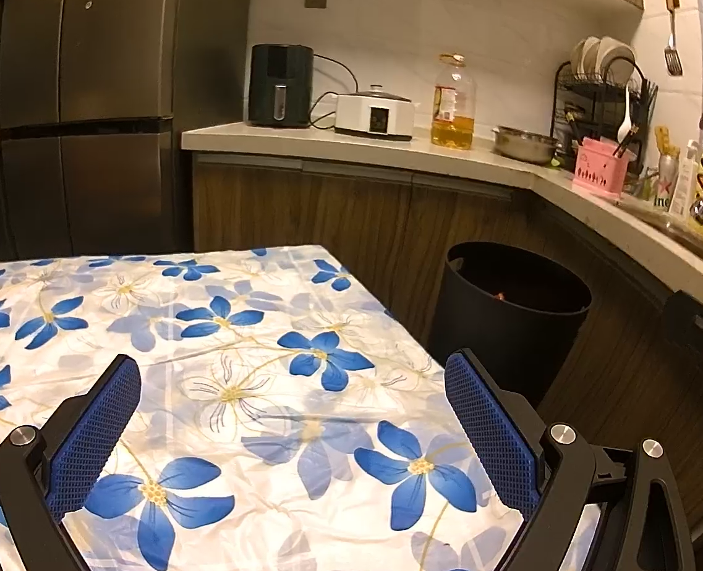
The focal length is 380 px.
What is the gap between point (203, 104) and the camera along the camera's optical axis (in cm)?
99.3

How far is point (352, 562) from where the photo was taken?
0.681 feet

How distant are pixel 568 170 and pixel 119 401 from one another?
1598mm

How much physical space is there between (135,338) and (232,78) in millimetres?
1175

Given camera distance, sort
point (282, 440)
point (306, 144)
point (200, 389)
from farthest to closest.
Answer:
point (306, 144) → point (200, 389) → point (282, 440)

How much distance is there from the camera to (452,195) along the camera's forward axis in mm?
974

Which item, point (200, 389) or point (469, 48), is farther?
point (469, 48)

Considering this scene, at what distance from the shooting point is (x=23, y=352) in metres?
0.279

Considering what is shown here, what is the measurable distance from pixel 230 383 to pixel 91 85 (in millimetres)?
917

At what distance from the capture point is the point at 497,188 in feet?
3.148

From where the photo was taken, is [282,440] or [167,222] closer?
[282,440]

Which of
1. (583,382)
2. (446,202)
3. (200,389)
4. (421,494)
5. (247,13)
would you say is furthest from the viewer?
(247,13)

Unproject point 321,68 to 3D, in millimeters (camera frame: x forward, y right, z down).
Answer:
(1295, -92, -840)

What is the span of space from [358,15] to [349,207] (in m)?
0.865

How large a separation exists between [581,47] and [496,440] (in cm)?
152.7

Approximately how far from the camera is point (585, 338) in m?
0.659

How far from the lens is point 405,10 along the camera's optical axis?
1189 millimetres

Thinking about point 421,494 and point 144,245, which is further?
point 144,245

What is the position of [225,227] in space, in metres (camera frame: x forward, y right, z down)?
(1.035, -0.360, -0.165)

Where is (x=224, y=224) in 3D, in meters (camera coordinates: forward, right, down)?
(1.031, -0.362, -0.176)

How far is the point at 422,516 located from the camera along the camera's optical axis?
24.2 centimetres

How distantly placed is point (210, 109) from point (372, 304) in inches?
36.03

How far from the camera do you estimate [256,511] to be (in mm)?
226
